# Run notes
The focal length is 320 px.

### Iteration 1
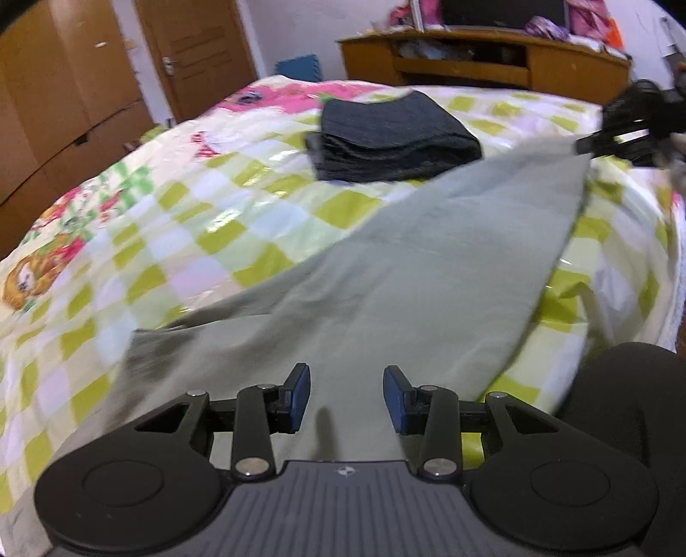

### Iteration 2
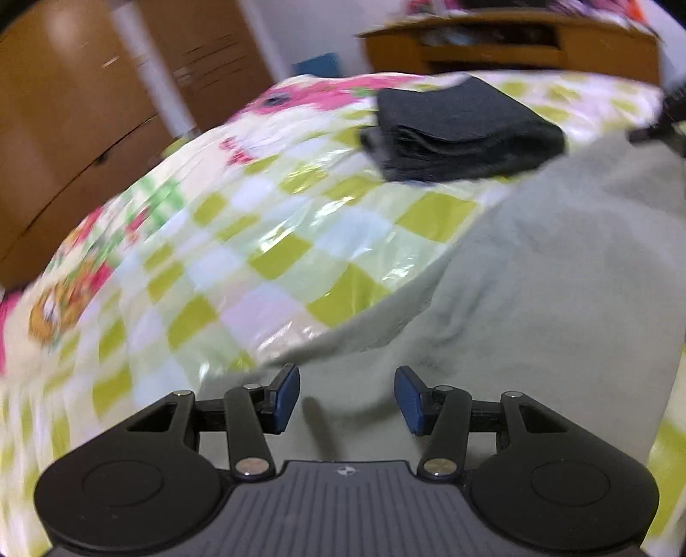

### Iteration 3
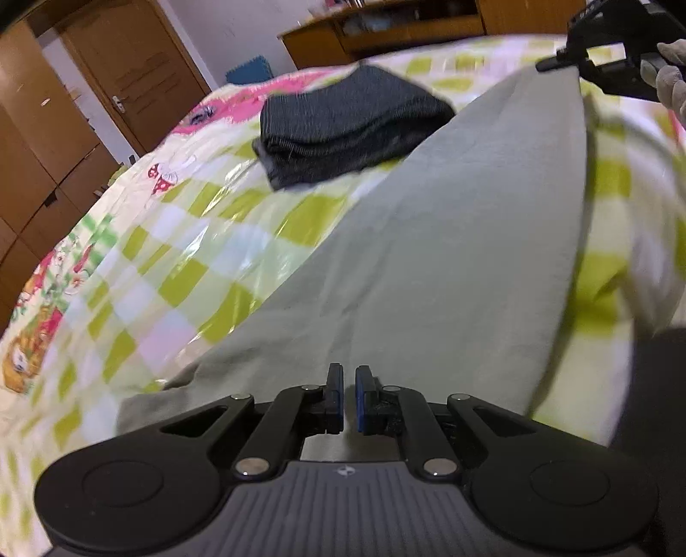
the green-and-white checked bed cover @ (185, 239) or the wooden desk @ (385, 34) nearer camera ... the green-and-white checked bed cover
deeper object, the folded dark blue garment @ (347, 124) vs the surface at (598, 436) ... the folded dark blue garment @ (347, 124)
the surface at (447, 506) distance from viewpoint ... 4.7 cm
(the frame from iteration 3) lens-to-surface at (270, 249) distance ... 27.7 cm
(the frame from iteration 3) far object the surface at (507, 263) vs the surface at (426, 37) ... the surface at (426, 37)
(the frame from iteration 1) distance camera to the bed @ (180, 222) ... 40.5 cm
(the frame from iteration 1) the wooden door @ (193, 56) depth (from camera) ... 191.3 cm
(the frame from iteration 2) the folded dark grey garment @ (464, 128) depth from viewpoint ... 29.7 cm
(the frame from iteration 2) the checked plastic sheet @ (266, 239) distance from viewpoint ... 33.6 cm
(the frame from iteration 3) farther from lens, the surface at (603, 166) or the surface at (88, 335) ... the surface at (88, 335)
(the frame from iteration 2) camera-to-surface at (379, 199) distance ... 30.9 cm
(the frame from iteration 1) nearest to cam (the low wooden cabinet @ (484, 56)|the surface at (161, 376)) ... the surface at (161, 376)
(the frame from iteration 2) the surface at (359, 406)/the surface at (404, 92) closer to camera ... the surface at (359, 406)
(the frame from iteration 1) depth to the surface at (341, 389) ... 18.5 cm
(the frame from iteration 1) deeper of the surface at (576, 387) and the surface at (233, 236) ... the surface at (233, 236)
